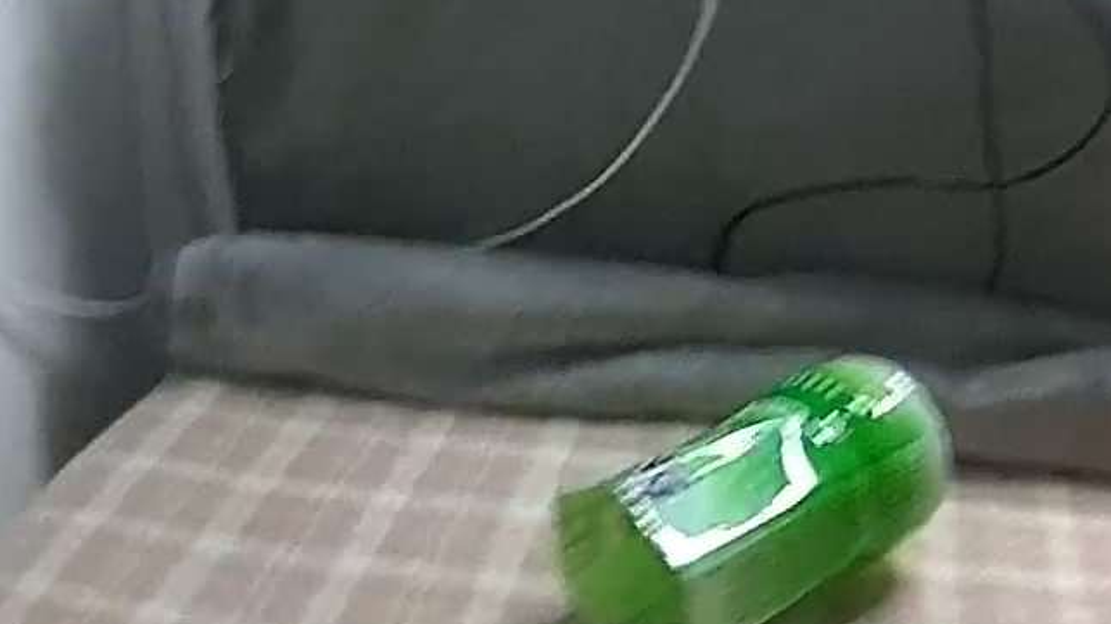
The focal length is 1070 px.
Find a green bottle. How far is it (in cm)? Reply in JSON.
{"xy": [754, 521], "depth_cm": 28.5}
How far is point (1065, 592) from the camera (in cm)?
34.5
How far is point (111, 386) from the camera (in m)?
0.480
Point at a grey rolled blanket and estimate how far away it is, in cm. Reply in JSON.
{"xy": [634, 313], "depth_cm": 42.1}
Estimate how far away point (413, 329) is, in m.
0.417
